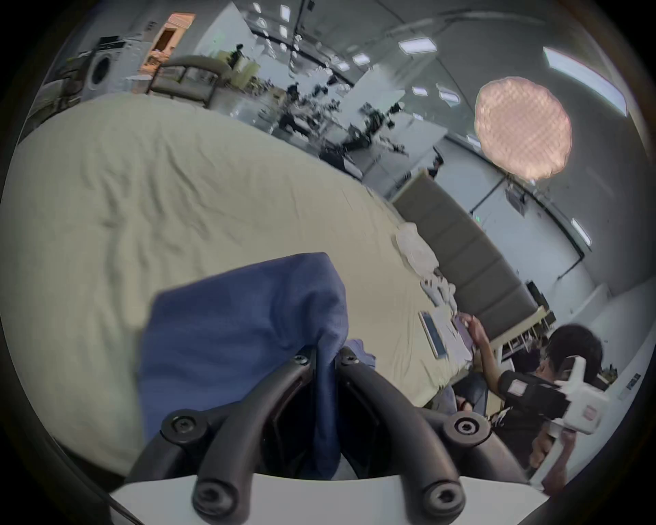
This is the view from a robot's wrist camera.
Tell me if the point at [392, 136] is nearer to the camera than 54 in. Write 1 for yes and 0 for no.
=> 0
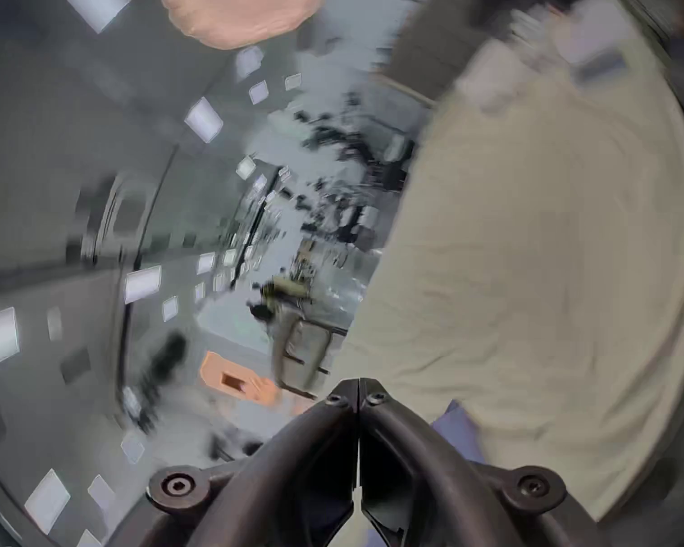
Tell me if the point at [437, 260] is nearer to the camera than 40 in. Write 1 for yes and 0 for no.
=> 1
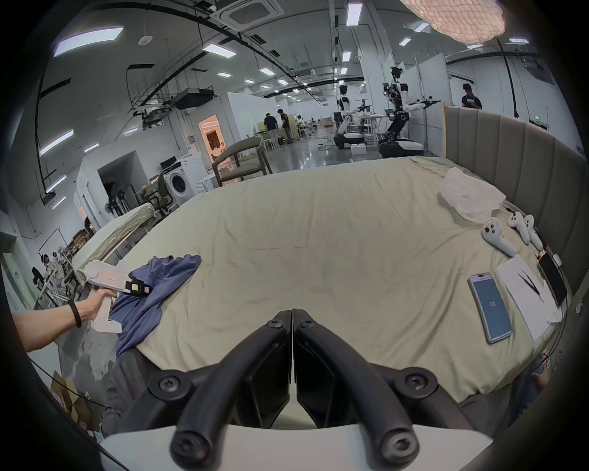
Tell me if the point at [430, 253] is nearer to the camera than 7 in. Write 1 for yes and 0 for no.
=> 0
